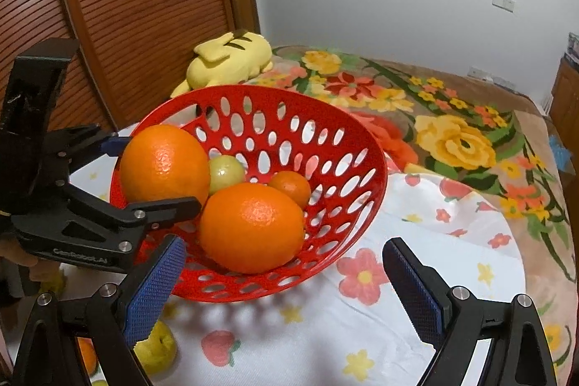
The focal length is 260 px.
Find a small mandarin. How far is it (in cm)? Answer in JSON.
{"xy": [291, 186], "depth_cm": 25.0}
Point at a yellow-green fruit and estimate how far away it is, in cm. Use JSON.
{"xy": [226, 172], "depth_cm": 26.6}
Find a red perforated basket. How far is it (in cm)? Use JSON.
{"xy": [344, 147], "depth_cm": 23.9}
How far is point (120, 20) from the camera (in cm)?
62.6
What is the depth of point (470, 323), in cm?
4.9
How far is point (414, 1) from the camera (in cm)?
134.5
